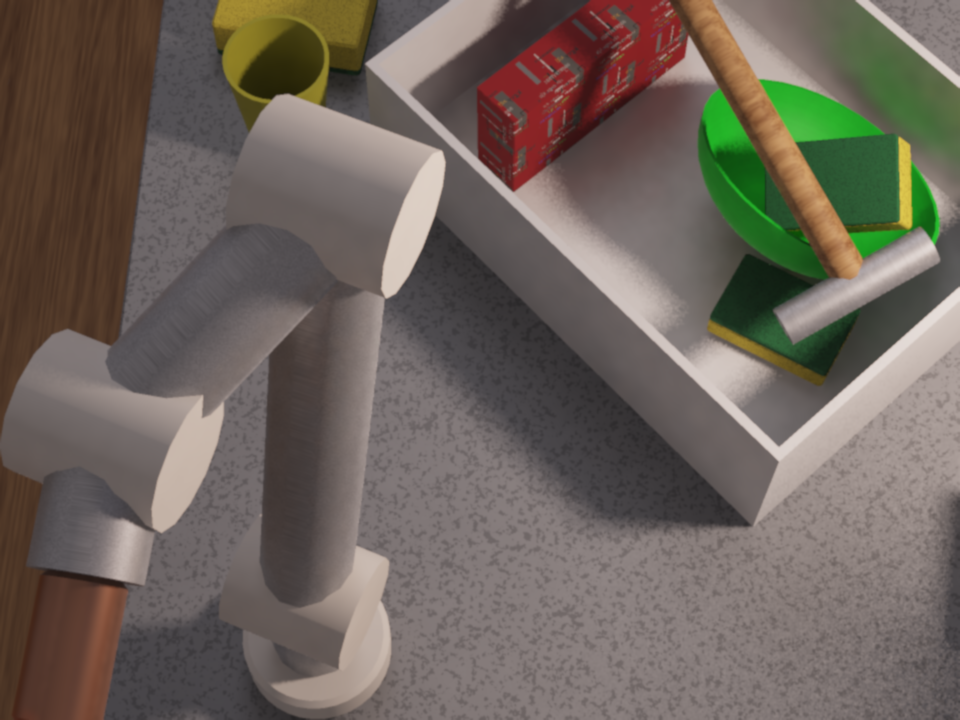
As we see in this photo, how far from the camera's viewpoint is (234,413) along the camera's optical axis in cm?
133.4

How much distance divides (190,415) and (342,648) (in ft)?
0.936

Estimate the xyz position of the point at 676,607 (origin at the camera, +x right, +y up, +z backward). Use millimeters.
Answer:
(132, -167, -1276)

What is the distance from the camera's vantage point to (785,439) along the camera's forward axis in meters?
1.326

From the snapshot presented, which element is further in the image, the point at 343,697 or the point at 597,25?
the point at 597,25

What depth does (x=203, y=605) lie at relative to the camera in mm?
1275

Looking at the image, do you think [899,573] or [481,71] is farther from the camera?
[481,71]

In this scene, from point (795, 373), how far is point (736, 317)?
0.058 meters

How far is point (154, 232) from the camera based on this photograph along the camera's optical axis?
1.395 m

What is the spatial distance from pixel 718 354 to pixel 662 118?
200mm

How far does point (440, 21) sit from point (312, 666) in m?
0.461

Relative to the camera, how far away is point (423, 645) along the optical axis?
4.147 feet

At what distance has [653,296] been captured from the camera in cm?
137.2

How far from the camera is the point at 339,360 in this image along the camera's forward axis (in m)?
0.939

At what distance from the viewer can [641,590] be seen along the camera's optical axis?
4.204ft

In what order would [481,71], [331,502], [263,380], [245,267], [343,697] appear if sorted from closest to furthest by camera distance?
[245,267]
[331,502]
[343,697]
[263,380]
[481,71]

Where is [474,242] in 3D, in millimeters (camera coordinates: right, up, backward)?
(-4, 85, -1375)

